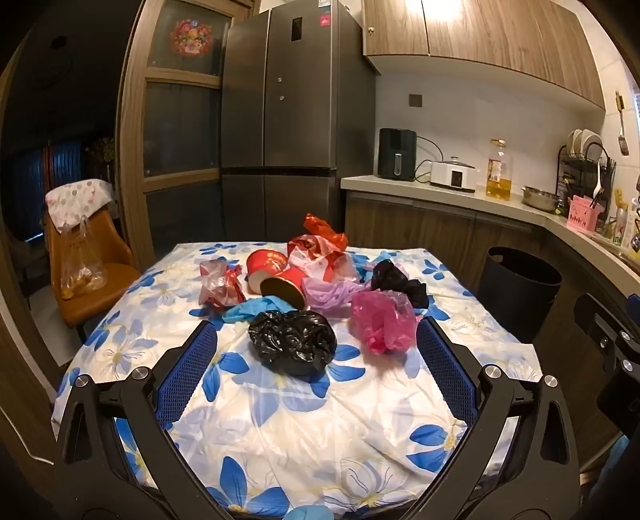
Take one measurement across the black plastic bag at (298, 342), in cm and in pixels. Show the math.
Physical size ~ 11.1 cm
Opposite edges: (248, 329), (335, 353)
Apparent size = sqrt((335 - 248)**2 + (353 - 329)**2) = 90 px
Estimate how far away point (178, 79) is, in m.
0.885
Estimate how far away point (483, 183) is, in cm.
122.9
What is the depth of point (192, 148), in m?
1.178
